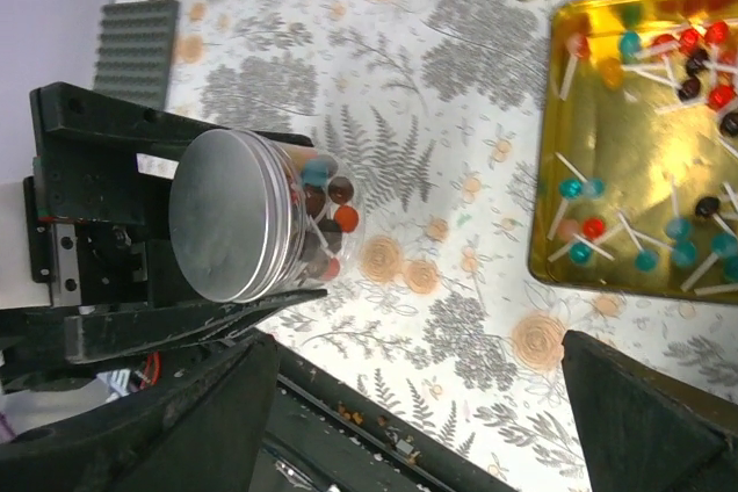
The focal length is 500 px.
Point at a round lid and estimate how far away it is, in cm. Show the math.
Location: (223, 214)
Opposite edges: (222, 130), (222, 301)
Apparent size = 301 - 130 = 171 px
Physical size: about 8.0 cm
Distance from the camera = focal length * physical size / apparent size = 500 * 8.0 / 171 = 23.4 cm
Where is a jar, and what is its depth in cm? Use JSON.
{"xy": [263, 211], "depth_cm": 21.6}
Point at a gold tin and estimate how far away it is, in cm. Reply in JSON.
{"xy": [627, 144], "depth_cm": 32.9}
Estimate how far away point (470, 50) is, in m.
0.385
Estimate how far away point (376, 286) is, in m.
0.424
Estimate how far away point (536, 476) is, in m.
0.362
